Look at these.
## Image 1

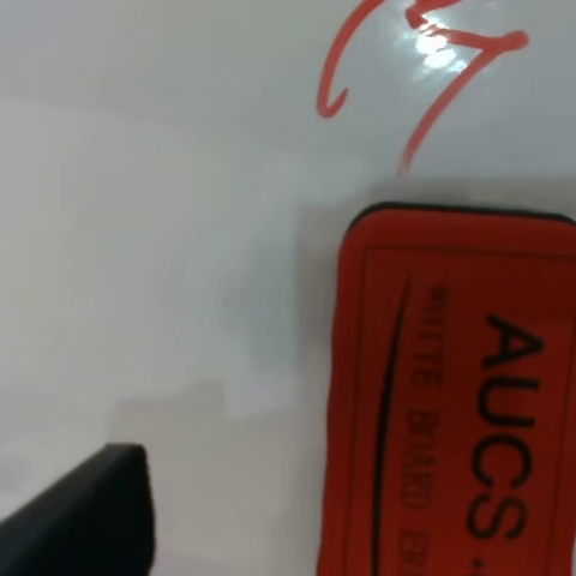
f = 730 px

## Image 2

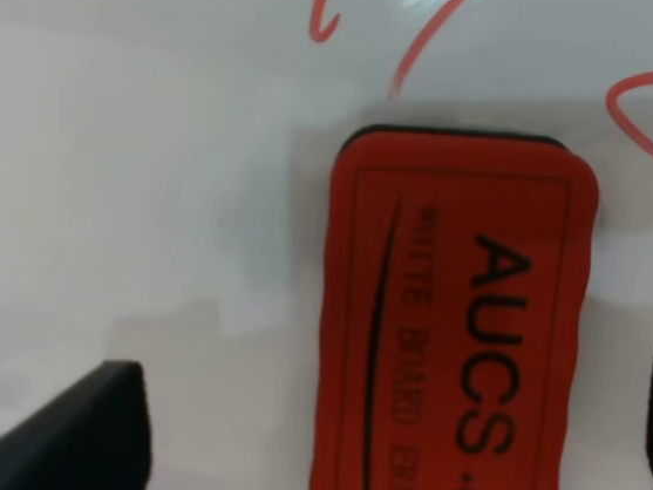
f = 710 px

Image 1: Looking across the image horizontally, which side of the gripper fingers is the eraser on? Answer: right
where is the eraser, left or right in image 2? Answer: right
